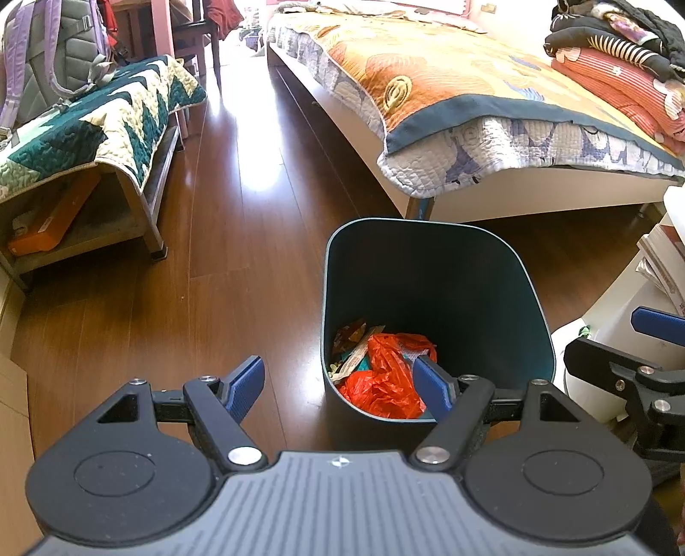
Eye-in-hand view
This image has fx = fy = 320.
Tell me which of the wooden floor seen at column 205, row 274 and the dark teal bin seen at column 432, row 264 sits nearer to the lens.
Should be the dark teal bin.
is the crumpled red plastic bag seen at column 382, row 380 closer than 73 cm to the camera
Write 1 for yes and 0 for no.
1
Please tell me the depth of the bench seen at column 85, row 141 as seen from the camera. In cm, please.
The bench seen at column 85, row 141 sits about 38.0 cm away.
